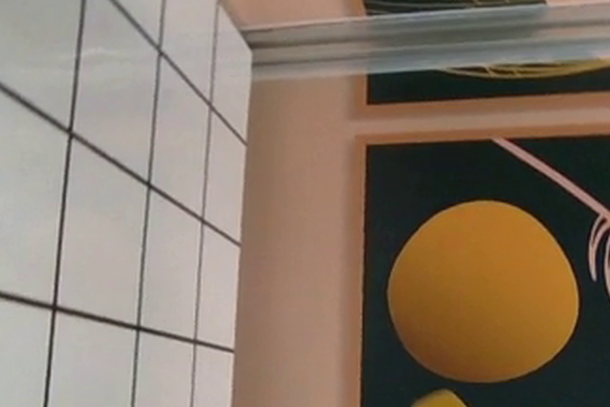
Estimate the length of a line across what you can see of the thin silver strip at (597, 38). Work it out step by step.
True size ≈ 5.0 cm
Opposite edges: (594, 4), (599, 59)
Apparent size = √((599 − 594)² + (59 − 4)²) = 55 px
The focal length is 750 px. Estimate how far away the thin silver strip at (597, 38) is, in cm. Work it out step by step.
Depth = focal length × true size / apparent size = 750 × 5.0 / 55 = 68.2 cm
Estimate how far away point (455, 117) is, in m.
0.746
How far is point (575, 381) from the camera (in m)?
0.683
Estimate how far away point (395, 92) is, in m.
0.762
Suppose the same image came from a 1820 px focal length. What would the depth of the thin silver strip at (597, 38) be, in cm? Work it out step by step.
Depth = focal length × true size / apparent size = 1820 × 5.0 / 55 = 165.5 cm
